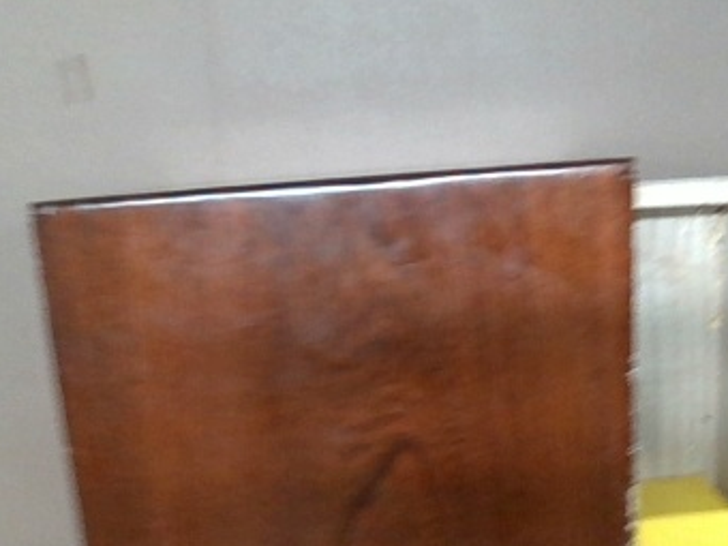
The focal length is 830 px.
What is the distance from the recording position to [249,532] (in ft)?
1.23

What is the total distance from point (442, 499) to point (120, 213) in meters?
0.19

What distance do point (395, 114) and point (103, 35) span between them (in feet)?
0.65

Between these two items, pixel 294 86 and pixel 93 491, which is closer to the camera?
pixel 93 491

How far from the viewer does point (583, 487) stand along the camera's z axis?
0.36 meters

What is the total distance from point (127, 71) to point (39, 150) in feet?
0.27

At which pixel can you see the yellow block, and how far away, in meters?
(684, 544), 0.402 meters

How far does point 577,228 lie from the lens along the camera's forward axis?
0.34 meters

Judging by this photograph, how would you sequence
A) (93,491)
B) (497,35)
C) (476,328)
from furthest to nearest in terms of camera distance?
1. (497,35)
2. (93,491)
3. (476,328)

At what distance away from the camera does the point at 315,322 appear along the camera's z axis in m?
0.36

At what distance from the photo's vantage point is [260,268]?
0.36 metres

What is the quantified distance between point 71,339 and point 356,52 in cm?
27.7

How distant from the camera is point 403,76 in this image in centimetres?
54.6

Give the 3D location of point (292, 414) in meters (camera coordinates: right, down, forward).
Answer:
(-0.032, 0.063, 0.365)

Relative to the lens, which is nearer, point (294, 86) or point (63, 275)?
point (63, 275)

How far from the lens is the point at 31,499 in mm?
609

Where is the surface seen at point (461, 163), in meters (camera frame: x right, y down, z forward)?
(0.063, -0.070, 0.551)

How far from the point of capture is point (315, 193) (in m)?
0.35
